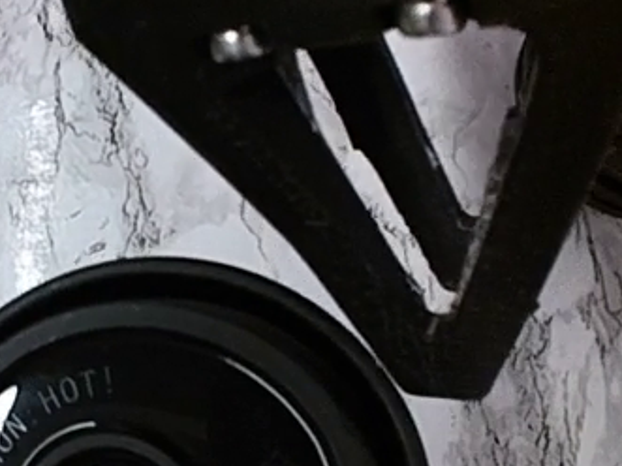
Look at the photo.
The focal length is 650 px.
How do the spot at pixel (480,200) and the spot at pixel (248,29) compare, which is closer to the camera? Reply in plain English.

The spot at pixel (248,29) is closer to the camera.

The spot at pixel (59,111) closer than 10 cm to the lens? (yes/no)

No

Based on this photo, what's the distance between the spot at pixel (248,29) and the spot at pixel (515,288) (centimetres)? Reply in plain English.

Around 4.7 cm, point to point.

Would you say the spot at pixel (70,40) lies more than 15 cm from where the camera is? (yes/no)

Yes

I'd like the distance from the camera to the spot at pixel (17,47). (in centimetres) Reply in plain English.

Depth: 23.3 cm.

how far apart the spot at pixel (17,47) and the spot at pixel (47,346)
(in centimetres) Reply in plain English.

My estimate is 18.9 cm.

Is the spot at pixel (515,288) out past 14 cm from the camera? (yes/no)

No

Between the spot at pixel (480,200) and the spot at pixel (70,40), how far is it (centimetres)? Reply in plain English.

Somewhere around 16.7 cm.

